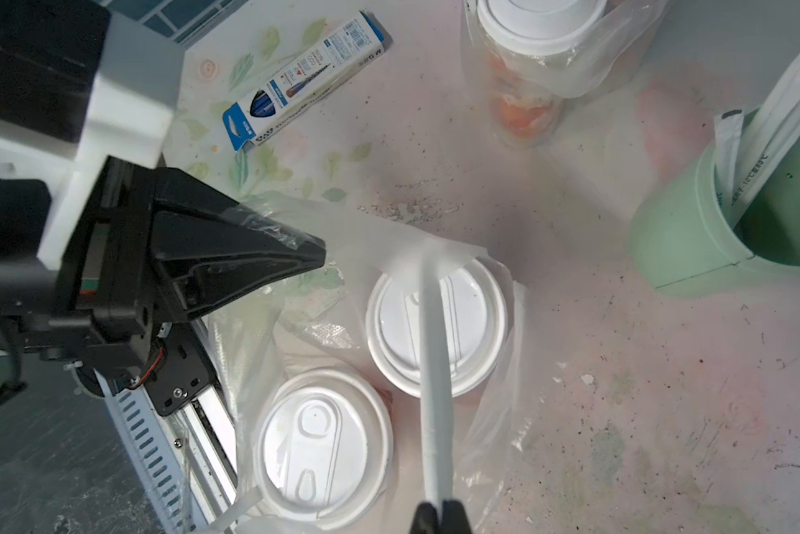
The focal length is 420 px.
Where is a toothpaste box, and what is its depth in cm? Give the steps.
Location: (326, 65)
Edge pixels: (229, 136), (376, 26)
Apparent span = sqrt((376 - 229)**2 + (136 - 26)**2) = 184 px
Actual span ~ 20.4 cm
Depth = focal length * actual span / apparent span = 420 * 20.4 / 184 = 46.6 cm
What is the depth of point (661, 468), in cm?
39.6
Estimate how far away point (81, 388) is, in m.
0.469
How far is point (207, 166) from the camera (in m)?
0.491
